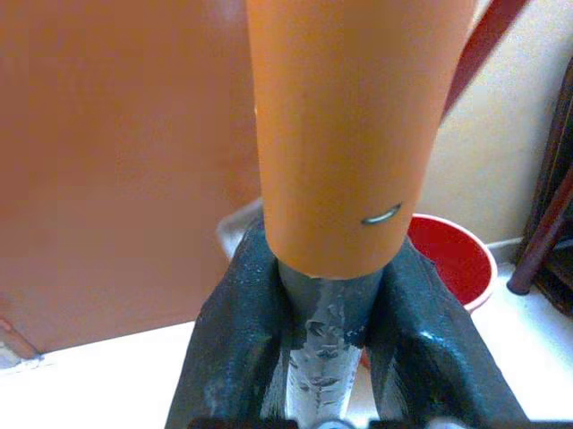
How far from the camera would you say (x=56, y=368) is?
86.4cm

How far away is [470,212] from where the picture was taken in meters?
0.88

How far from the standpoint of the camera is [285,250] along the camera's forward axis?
0.201ft

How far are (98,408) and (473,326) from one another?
0.93 m

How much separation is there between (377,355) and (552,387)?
2.974 feet

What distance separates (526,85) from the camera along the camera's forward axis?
693mm

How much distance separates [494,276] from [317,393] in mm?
684

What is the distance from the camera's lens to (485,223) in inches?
36.11

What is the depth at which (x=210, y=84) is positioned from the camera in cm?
57.3

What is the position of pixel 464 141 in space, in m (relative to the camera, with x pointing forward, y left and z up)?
(0.747, -0.354, 0.153)

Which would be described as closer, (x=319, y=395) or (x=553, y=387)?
(x=319, y=395)

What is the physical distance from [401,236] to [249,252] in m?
0.03

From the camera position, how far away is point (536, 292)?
91.7cm

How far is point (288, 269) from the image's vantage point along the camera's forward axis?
0.07m

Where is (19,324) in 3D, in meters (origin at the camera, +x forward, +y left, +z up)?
(0.822, 0.615, -0.245)

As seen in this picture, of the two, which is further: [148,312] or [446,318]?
[148,312]

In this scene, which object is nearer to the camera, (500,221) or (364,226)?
(364,226)

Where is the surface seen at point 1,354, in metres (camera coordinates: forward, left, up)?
(0.853, 0.678, -0.323)

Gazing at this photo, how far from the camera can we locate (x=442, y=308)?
63mm

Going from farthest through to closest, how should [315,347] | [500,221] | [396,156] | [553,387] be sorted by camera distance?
[500,221] → [553,387] → [315,347] → [396,156]

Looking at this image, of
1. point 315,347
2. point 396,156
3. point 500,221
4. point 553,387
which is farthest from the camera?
point 500,221

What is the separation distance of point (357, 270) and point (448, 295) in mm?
20

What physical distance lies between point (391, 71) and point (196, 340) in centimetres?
5.1
